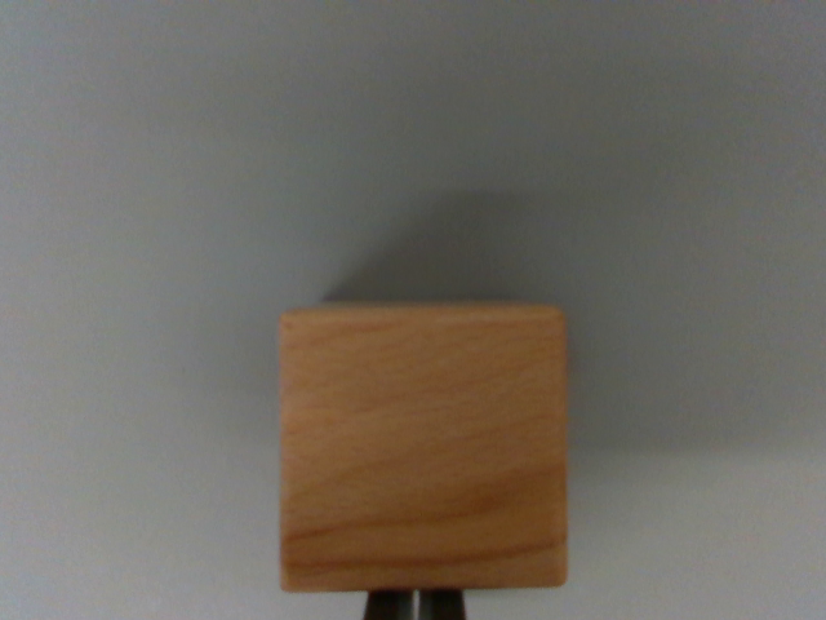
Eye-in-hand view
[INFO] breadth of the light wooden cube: 42 millimetres.
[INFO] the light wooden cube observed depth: 117 millimetres.
